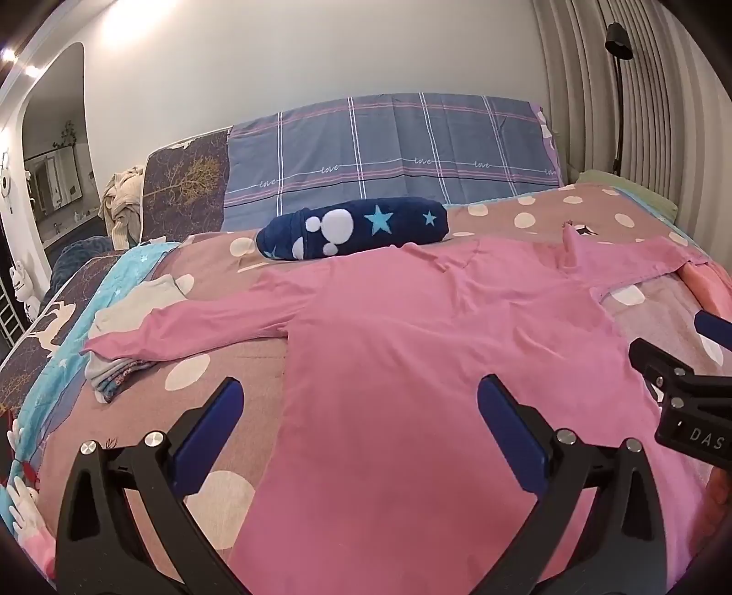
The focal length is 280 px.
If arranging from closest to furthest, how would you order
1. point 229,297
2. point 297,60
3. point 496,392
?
point 496,392
point 229,297
point 297,60

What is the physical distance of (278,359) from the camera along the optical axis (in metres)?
0.29

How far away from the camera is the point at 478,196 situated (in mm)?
952

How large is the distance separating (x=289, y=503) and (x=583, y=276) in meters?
0.44

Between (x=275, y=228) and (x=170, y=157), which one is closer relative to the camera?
(x=275, y=228)

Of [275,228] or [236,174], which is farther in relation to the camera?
[236,174]

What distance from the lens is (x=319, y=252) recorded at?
516 mm

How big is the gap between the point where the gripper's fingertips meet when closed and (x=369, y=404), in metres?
0.11

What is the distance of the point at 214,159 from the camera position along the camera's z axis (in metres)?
0.97

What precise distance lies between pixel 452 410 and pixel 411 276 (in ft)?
0.72

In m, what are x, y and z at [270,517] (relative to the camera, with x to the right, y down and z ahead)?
(-0.063, 0.149, 0.141)

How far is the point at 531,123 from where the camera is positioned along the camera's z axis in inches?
37.55

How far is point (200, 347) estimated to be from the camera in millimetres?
323

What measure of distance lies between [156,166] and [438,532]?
1.49 meters

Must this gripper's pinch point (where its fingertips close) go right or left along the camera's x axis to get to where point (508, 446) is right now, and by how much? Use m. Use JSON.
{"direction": "right", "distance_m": 0.050}

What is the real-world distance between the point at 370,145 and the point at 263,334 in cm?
90.4

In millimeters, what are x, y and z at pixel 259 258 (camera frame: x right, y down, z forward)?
(-221, -85, 572)

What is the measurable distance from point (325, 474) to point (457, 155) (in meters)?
1.12

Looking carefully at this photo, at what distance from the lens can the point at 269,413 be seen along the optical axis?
0.747ft

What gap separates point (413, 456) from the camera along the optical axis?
0.18 meters

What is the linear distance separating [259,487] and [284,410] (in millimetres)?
76

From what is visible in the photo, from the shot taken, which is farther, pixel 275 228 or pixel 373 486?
pixel 275 228

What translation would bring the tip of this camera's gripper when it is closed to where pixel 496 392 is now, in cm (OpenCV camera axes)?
(5.0, 0.1, -3.8)

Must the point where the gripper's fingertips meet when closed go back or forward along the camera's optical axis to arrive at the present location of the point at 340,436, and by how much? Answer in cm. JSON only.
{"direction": "forward", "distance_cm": 6.9}

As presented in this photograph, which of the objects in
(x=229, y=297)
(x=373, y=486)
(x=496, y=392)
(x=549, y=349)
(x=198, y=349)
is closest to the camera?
(x=496, y=392)

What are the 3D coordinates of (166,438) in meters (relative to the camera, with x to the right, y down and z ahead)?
(-0.058, 0.042, 0.061)

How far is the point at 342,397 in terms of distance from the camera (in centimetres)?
23.2
